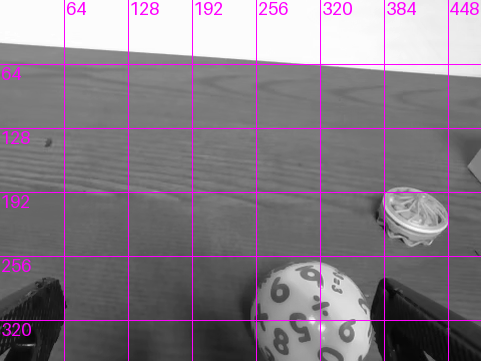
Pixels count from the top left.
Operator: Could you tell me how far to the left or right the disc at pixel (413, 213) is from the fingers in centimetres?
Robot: Close to 16.6 cm to the right.
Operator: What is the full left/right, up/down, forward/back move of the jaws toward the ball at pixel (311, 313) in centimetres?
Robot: That's 4.8 cm to the right, 5.4 cm down and 4.2 cm forward.
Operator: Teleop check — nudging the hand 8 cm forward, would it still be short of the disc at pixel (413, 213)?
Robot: yes
